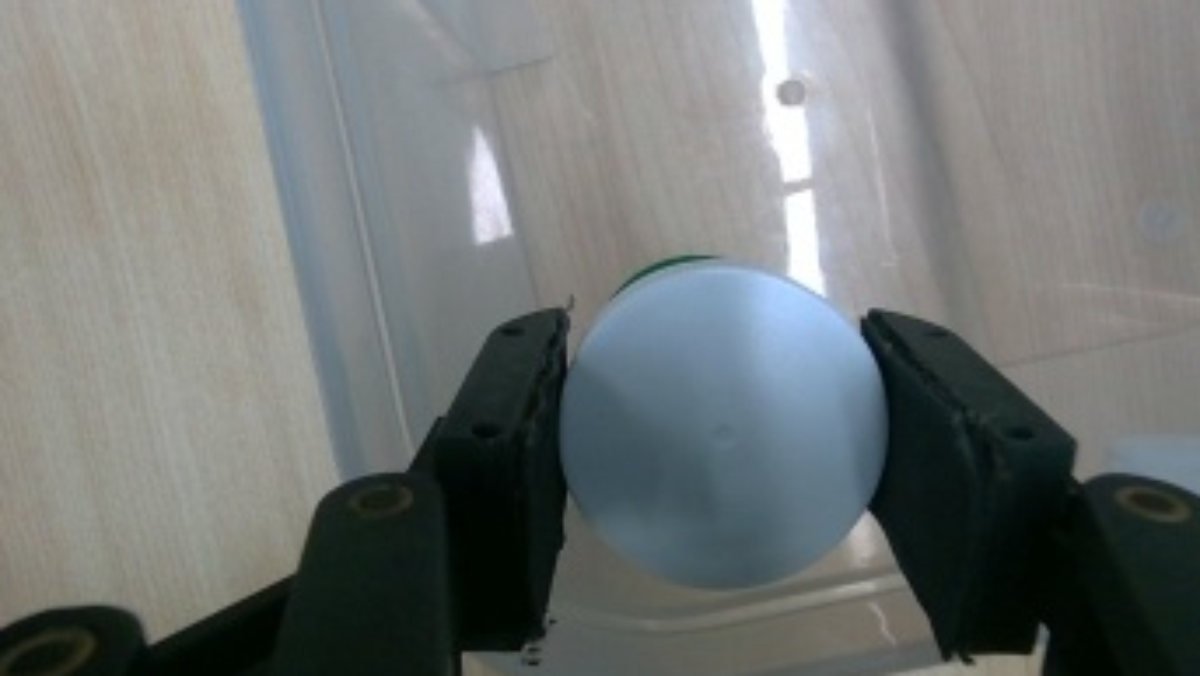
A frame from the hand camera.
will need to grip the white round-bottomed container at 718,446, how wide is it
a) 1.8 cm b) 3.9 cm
b
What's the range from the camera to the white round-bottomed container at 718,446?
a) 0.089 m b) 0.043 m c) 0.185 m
a
